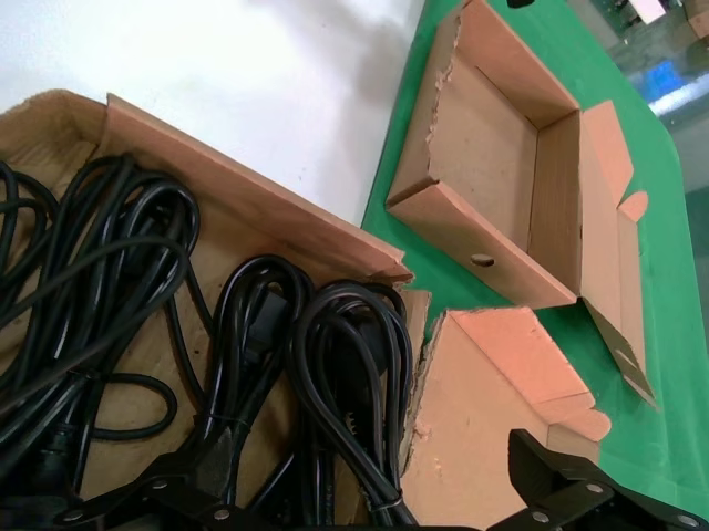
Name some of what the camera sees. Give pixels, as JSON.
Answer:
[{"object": "black power cords", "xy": [334, 365]}]

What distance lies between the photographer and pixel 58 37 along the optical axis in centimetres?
24.2

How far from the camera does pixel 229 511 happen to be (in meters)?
0.092

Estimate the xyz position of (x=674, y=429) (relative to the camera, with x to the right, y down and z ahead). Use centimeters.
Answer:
(35.9, 18.4, 48.5)

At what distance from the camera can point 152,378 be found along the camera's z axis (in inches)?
8.25

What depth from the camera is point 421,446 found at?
0.806ft

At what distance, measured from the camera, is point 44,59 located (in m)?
0.234

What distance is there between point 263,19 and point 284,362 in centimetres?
27.0

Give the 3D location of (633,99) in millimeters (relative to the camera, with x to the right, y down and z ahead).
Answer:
(473, -289, 735)

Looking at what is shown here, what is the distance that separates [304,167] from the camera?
314 millimetres

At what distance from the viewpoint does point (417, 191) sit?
0.300 meters

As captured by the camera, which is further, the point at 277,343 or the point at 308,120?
the point at 308,120

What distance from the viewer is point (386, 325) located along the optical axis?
219 millimetres

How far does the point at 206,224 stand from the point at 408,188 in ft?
0.452

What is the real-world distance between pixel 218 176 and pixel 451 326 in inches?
6.82

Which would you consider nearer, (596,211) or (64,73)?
(64,73)

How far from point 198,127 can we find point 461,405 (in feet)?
0.811

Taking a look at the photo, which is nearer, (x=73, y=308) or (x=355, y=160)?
(x=73, y=308)
